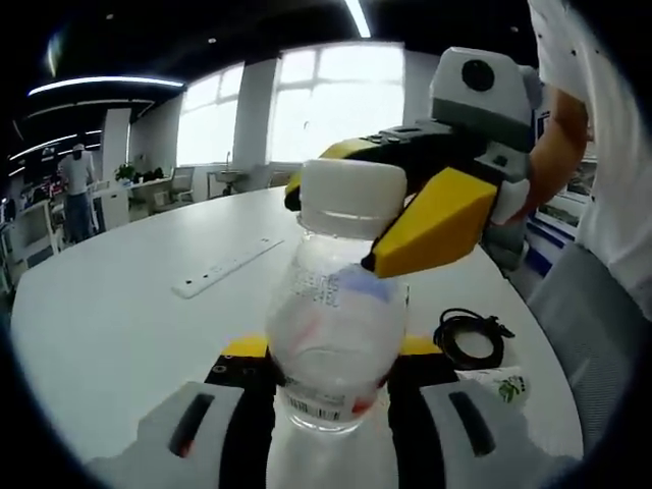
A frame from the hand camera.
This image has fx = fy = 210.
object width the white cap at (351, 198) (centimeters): 3.0
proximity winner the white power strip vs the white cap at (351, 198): white cap
